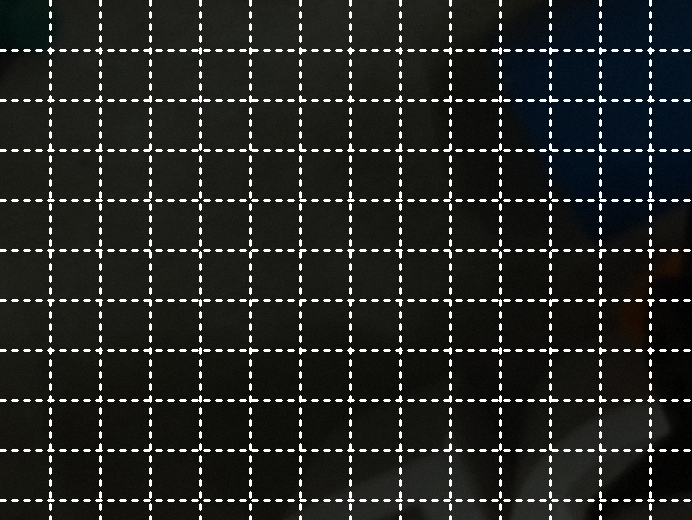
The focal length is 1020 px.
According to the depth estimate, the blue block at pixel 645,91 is 16.1 cm from the camera.
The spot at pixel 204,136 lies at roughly 21.2 cm from the camera.
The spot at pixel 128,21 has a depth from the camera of 20.8 cm.
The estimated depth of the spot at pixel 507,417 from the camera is 21.6 cm.
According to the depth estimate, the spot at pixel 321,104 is 20.5 cm from the camera.
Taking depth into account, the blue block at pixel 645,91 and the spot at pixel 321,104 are 6.9 cm apart.
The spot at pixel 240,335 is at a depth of 22.3 cm.
